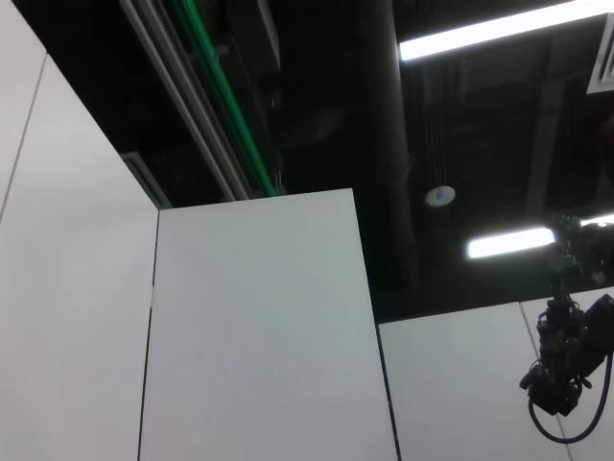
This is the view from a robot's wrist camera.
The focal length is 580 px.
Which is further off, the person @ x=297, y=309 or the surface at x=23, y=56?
I don't see any person in this image.
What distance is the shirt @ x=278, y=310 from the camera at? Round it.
I don't see the shirt anywhere in the frame.
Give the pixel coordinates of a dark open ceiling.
x=384, y=115
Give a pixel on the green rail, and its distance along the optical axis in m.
x=225, y=106, 2.3 meters
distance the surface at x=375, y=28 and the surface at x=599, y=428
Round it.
Approx. 1.7 meters.
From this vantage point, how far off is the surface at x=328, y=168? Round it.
Approx. 3.2 meters.
